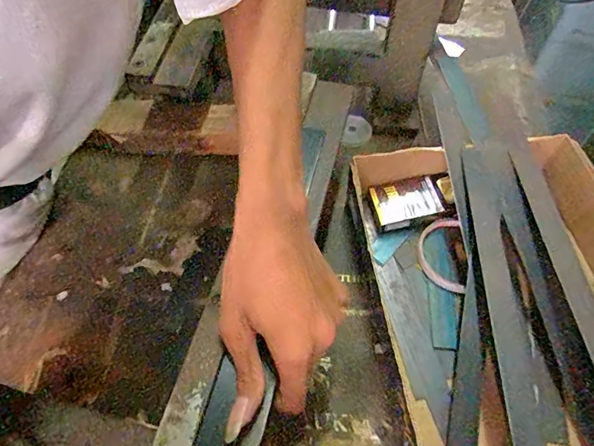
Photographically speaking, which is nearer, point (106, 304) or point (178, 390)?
point (178, 390)

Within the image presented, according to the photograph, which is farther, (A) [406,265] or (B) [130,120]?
(B) [130,120]

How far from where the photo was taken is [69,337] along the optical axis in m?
0.411

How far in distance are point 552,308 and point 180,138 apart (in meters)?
0.431

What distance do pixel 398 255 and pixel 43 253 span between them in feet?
1.229

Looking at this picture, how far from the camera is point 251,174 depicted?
288 mm

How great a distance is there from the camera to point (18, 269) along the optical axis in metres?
0.445

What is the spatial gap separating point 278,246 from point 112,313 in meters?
0.241

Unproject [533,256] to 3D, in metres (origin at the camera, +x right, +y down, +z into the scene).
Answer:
(0.223, 0.032, 0.405)

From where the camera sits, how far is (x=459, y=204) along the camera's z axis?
1.412ft

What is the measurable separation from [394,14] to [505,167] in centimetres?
19.6

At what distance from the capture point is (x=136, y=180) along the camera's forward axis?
1.648 feet

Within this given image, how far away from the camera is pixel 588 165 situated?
0.424m

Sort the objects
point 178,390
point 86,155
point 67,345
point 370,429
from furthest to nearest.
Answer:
point 86,155, point 67,345, point 370,429, point 178,390

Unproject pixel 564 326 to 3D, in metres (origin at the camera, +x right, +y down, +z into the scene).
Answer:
(0.237, 0.091, 0.380)

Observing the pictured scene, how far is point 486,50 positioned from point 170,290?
544 millimetres

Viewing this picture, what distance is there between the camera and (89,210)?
0.482m

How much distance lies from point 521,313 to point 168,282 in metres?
0.347

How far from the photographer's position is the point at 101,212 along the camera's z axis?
48.2 centimetres

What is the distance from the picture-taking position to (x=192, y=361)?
0.936 feet

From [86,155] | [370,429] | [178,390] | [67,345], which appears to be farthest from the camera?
[86,155]

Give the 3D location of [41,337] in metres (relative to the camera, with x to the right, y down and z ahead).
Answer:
(-0.241, 0.108, 0.407)

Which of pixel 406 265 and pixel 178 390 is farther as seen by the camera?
pixel 406 265
